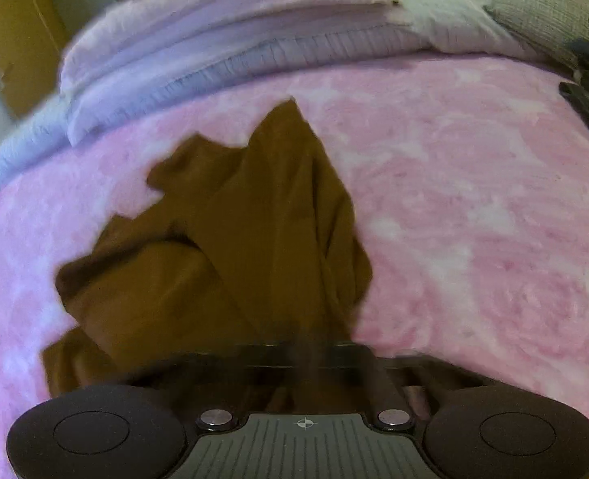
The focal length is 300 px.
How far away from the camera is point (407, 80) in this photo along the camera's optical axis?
42.8 centimetres

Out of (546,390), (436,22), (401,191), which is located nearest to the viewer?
(546,390)

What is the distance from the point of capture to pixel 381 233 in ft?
0.877

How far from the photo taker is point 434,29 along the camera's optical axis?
393 millimetres

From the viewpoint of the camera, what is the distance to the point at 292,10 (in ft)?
1.282

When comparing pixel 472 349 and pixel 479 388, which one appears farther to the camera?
pixel 472 349

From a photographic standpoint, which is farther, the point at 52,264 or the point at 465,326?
the point at 52,264

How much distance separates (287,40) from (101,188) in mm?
427

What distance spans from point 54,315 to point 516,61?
35.92 inches

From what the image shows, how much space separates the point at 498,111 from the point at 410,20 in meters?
0.218

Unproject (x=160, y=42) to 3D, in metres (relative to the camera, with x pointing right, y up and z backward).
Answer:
(-0.269, 0.393, -0.456)

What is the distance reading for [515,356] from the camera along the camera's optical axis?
16.7cm

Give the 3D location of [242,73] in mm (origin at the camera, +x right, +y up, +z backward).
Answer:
(-101, 318, -506)

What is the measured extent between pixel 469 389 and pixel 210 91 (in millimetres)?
623

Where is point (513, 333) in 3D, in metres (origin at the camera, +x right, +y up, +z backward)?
(0.170, -0.070, -0.178)

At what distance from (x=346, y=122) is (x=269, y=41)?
24.2cm

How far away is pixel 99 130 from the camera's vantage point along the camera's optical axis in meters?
0.587

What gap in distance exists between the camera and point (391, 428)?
5.1 cm

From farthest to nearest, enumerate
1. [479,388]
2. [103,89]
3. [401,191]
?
[103,89] > [401,191] > [479,388]

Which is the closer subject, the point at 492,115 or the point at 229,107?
the point at 492,115

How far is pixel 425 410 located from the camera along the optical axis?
0.058 m

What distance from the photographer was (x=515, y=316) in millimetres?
187

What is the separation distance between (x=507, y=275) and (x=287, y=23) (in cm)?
50.2
